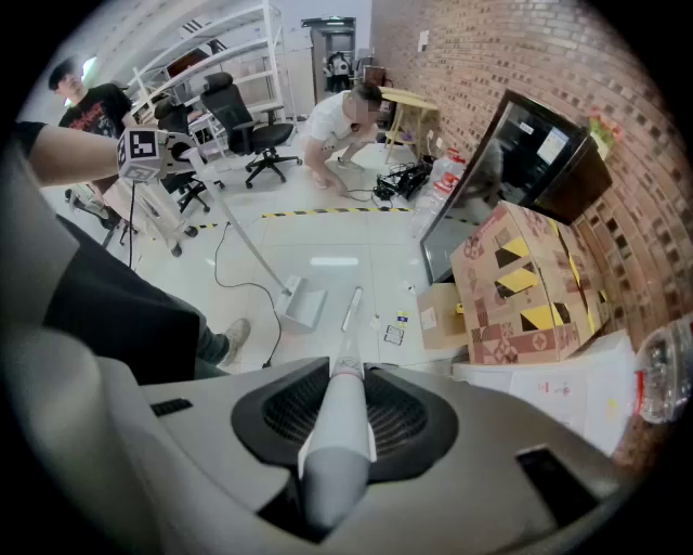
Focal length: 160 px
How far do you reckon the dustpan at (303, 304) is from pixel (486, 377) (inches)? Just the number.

37

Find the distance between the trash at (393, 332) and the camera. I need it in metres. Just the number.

0.85

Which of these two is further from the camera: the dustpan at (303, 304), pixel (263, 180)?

pixel (263, 180)

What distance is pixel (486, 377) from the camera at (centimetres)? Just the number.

47

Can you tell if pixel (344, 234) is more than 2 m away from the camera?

no

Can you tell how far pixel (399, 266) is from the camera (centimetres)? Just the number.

103

